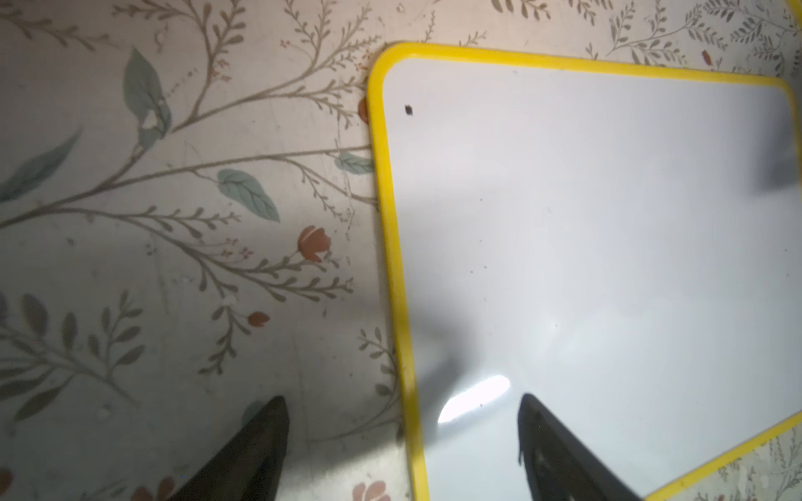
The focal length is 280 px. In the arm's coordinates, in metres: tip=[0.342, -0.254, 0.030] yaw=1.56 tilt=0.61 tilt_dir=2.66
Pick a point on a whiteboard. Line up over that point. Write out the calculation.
Whiteboard: at (589, 192)
Going straight down, the gripper lands at: (389, 392)
Error right in the picture: about 0.103 m
Error up in the picture: about 0.080 m
Picture right, in the arm's axes = (cos(yaw), sin(yaw)) = (cos(1.56), sin(1.56)) = (0.011, 1.000)
Picture up, in the arm's axes = (-sin(yaw), cos(yaw)) = (-1.000, 0.011)
Move = error right * picture right + error up * picture up = 0.103 * (0.011, 1.000) + 0.080 * (-1.000, 0.011) = (-0.079, 0.104) m
New position = tip + move = (0.342, -0.254) + (-0.079, 0.104) = (0.263, -0.150) m
Distance to move = sqrt((-0.079)^2 + 0.104^2) = 0.131 m
Lined up already (within 0.02 m)? 0.131 >= 0.02, so no
